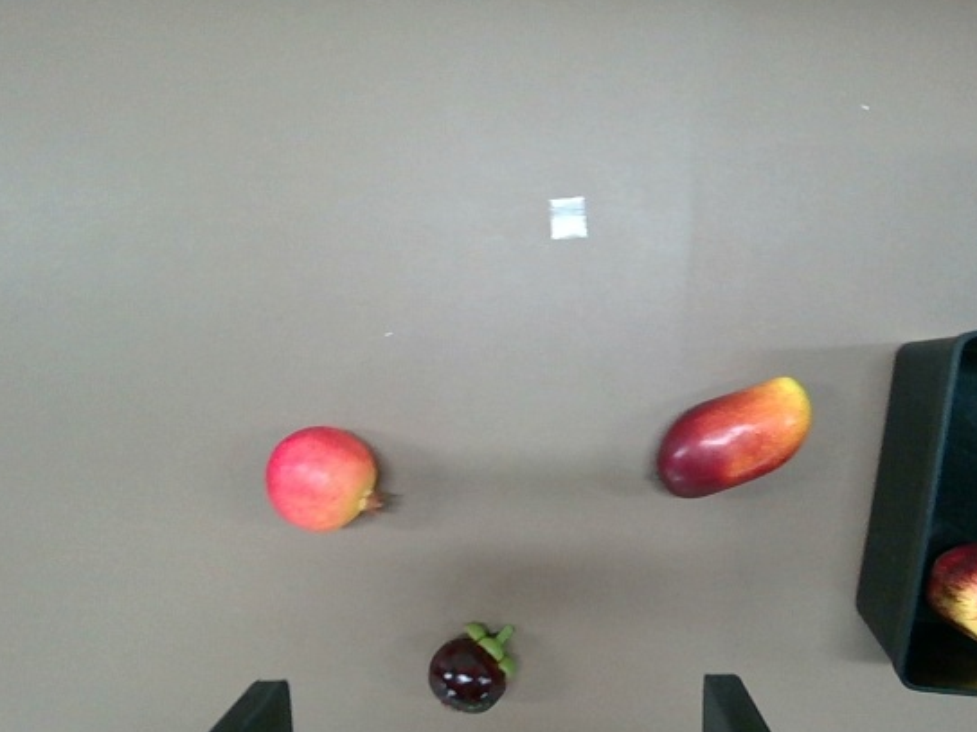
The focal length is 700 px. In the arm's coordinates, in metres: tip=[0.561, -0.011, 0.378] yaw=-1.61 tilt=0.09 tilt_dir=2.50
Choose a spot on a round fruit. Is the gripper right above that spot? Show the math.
Round fruit: pixel (324, 481)
Spot straight below the gripper: (557, 429)
Gap right in the image ≈ -0.163 m
Gap up in the image ≈ -0.024 m
Image right, in the arm's axes = (cos(yaw), sin(yaw)) = (cos(-1.61), sin(-1.61)) = (-0.039, -0.999)
Image up, in the arm's axes = (-sin(yaw), cos(yaw)) = (0.999, -0.039)
Move = gap right × image right + gap up × image up = -0.163 × (-0.039, -0.999) + (-0.024) × (0.999, -0.039) = (-0.018, 0.164) m
Goal = tip + move = (0.561, -0.011) + (-0.018, 0.164) = (0.543, 0.153) m
Distance to move = √((-0.018)² + 0.164²) = 0.165 m
Lined up (within 0.02 m)? 0.165 ≥ 0.02, so no
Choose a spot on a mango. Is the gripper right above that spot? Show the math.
Mango: pixel (733, 437)
Spot straight below the gripper: (557, 429)
Gap right in the image ≈ 0.124 m
Gap up in the image ≈ 0.001 m
Image right, in the arm's axes = (cos(yaw), sin(yaw)) = (cos(-1.61), sin(-1.61)) = (-0.039, -0.999)
Image up, in the arm's axes = (-sin(yaw), cos(yaw)) = (0.999, -0.039)
Move = gap right × image right + gap up × image up = 0.124 × (-0.039, -0.999) + 0.001 × (0.999, -0.039) = (-0.004, -0.124) m
Goal = tip + move = (0.561, -0.011) + (-0.004, -0.124) = (0.557, -0.135) m
Distance to move = √((-0.004)² + (-0.124)²) = 0.124 m
Lined up (within 0.02 m)? 0.124 ≥ 0.02, so no
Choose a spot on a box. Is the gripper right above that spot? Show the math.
Box: pixel (889, 513)
Spot straight below the gripper: (557, 429)
Gap right in the image ≈ 0.244 m
Gap up in the image ≈ -0.061 m
Image right, in the arm's axes = (cos(yaw), sin(yaw)) = (cos(-1.61), sin(-1.61)) = (-0.039, -0.999)
Image up, in the arm's axes = (-sin(yaw), cos(yaw)) = (0.999, -0.039)
Move = gap right × image right + gap up × image up = 0.244 × (-0.039, -0.999) + (-0.061) × (0.999, -0.039) = (-0.070, -0.241) m
Goal = tip + move = (0.561, -0.011) + (-0.070, -0.241) = (0.491, -0.252) m
Distance to move = √((-0.070)² + (-0.241)²) = 0.251 m
Lined up (within 0.02 m)? 0.251 ≥ 0.02, so no
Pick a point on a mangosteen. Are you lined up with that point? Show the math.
Mangosteen: pixel (470, 669)
Spot straight below the gripper: (557, 429)
Gap right in the image ≈ -0.068 m
Gap up in the image ≈ -0.177 m
Image right, in the arm's axes = (cos(yaw), sin(yaw)) = (cos(-1.61), sin(-1.61)) = (-0.039, -0.999)
Image up, in the arm's axes = (-sin(yaw), cos(yaw)) = (0.999, -0.039)
Move = gap right × image right + gap up × image up = -0.068 × (-0.039, -0.999) + (-0.177) × (0.999, -0.039) = (-0.174, 0.075) m
Goal = tip + move = (0.561, -0.011) + (-0.174, 0.075) = (0.387, 0.064) m
Distance to move = √((-0.174)² + 0.075²) = 0.189 m
Lined up (within 0.02 m)? 0.189 ≥ 0.02, so no
